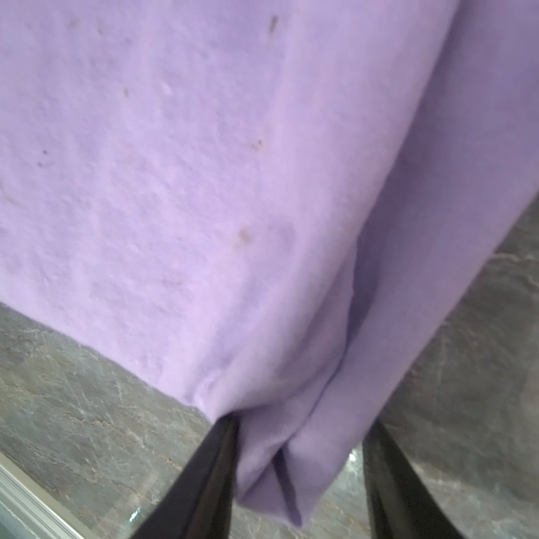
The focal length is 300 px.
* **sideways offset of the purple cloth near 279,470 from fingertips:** Left: 0.2 inches
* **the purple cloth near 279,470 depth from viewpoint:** 3.7 inches
